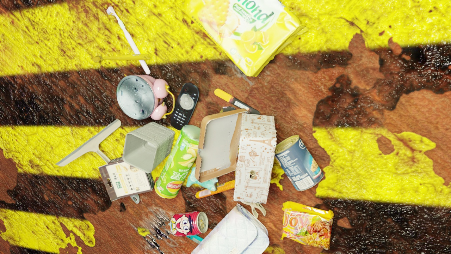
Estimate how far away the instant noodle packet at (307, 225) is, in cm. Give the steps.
Edge pixels: (282, 219), (331, 230)
Physical size parallel to the image plane: about 12.6 cm
Size in pixels = sqrt((331 - 282)^2 + (230 - 219)^2) = 50 px
Focal length: about 320 px
Distance from the camera = focal length * physical size / size in pixels = 320 * 12.6 / 50 = 80.6 cm
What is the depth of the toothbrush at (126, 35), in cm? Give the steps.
Edge pixels: (108, 7), (150, 73)
Physical size parallel to the image plane: about 20.1 cm
Size in pixels = sqrt((150 - 108)^2 + (73 - 7)^2) = 78 px
Distance from the camera = focal length * physical size / size in pixels = 320 * 20.1 / 78 = 82.5 cm
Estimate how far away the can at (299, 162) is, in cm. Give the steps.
Edge pixels: (282, 140), (312, 186)
Physical size parallel to the image plane: about 12.8 cm
Size in pixels = sqrt((312 - 282)^2 + (186 - 140)^2) = 55 px
Distance from the camera = focal length * physical size / size in pixels = 320 * 12.8 / 55 = 74.5 cm
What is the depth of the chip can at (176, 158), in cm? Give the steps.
Edge pixels: (196, 126), (162, 197)
Physical size parallel to the image plane: about 21.4 cm
Size in pixels = sqrt((196 - 162)^2 + (197 - 126)^2) = 79 px
Distance from the camera = focal length * physical size / size in pixels = 320 * 21.4 / 79 = 86.7 cm
